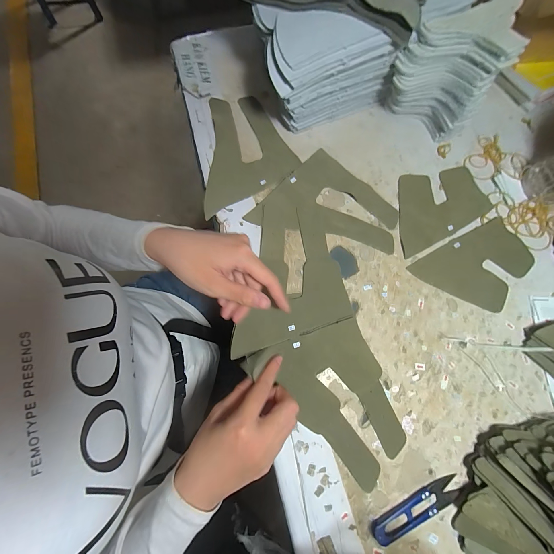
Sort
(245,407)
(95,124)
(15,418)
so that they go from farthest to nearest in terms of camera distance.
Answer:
(95,124), (245,407), (15,418)

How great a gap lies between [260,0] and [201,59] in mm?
159

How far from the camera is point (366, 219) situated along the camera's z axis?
1.134ft

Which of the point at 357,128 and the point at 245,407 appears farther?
the point at 357,128

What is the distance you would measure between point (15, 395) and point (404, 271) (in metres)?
0.367

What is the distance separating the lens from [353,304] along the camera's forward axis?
317mm

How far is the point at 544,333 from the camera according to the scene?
0.299 m

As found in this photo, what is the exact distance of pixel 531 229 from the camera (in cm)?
34.9

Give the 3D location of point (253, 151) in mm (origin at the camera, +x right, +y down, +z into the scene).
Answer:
(-32, -175, 362)

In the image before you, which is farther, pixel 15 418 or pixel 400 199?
pixel 400 199

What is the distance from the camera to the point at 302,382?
0.951 feet

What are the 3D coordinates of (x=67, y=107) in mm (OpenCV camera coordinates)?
(-1194, -968, 1486)

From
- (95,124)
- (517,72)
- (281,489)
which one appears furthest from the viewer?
(95,124)

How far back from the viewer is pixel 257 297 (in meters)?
0.241

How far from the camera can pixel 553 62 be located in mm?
387

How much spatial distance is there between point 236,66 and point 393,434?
54.5 cm

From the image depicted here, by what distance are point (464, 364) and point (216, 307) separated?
400 millimetres

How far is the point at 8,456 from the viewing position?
0.137 meters

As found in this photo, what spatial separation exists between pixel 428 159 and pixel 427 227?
105 millimetres

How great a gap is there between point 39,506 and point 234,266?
0.625 ft

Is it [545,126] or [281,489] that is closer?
[281,489]

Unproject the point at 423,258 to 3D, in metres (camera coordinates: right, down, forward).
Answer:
(0.188, -0.024, 0.335)

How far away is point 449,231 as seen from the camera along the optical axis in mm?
344
